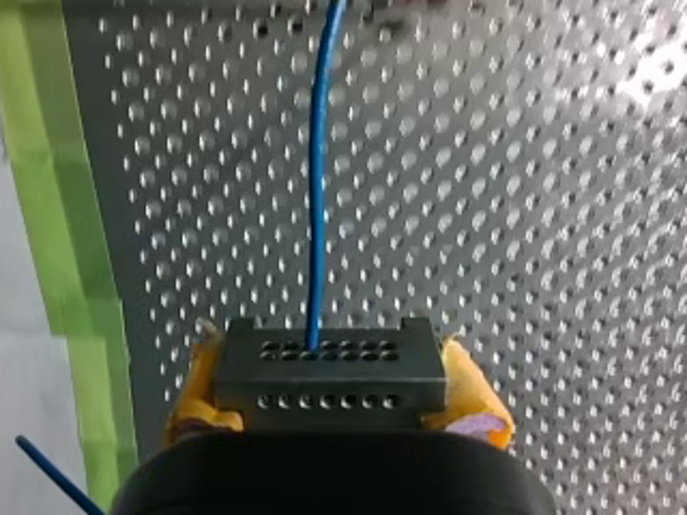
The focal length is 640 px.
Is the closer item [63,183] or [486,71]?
[486,71]

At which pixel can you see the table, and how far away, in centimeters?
[557, 215], 39.0 centimeters

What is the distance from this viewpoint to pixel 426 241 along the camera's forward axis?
15.70 inches

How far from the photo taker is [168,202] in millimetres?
398

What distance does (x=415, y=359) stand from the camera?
0.116 metres

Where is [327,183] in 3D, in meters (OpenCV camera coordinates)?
(-0.010, -0.045, 0.391)

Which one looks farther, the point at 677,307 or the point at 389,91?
the point at 677,307

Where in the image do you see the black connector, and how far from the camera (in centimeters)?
(329, 357), 11.8 centimeters

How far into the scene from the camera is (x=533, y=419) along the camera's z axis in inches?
16.77

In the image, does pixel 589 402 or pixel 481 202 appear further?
pixel 589 402

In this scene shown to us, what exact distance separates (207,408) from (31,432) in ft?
1.333

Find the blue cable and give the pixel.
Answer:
[316, 194]

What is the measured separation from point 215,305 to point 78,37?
179mm

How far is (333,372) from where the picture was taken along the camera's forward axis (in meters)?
0.113

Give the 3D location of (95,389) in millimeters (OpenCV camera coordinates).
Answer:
(-171, 91, 437)

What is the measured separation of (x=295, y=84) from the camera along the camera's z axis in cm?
37.5

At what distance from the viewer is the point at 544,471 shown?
438 mm

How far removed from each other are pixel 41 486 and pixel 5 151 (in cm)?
24.6

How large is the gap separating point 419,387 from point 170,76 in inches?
12.46

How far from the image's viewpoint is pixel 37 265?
16.30 inches

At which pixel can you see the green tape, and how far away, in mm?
(46, 194), 401 mm
